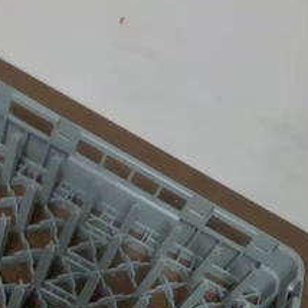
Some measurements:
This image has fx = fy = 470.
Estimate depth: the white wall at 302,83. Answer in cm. The white wall at 302,83 sits about 62.9 cm away.
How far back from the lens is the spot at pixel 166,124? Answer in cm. 73.7 cm or so.
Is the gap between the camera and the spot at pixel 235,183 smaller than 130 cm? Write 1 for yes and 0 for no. 1
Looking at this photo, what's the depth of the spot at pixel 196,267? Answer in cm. Around 60.6 cm.
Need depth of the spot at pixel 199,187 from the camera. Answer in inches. About 29.0 in from the camera.
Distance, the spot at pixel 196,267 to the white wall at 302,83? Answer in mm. The distance is about 285 mm.
